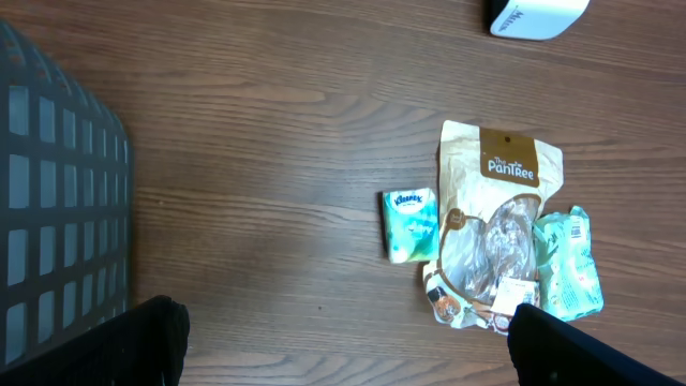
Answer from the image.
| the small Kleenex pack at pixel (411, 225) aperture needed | 5.8 centimeters |
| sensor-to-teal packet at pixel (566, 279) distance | 39.0 centimeters |
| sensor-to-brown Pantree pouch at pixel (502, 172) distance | 37.9 centimeters |
